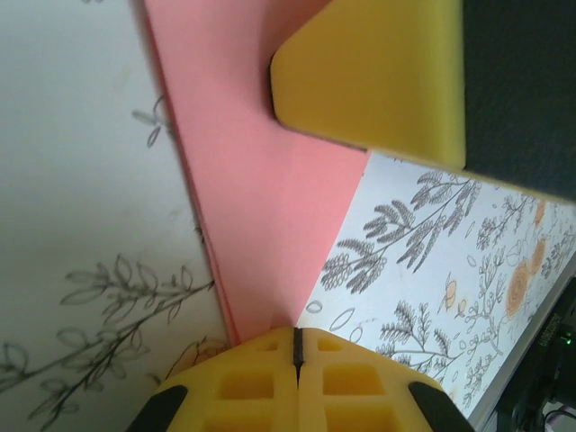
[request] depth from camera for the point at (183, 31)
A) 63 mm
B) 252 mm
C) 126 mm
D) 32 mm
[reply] A) 63 mm
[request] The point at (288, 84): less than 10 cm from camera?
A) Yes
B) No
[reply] A) Yes
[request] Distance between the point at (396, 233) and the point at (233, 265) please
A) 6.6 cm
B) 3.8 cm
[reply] A) 6.6 cm
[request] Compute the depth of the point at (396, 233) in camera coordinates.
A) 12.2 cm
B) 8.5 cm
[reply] A) 12.2 cm
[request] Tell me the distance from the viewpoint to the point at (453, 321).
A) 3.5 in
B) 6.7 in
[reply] B) 6.7 in
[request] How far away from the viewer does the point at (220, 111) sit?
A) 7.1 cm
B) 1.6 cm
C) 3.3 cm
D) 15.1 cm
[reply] A) 7.1 cm
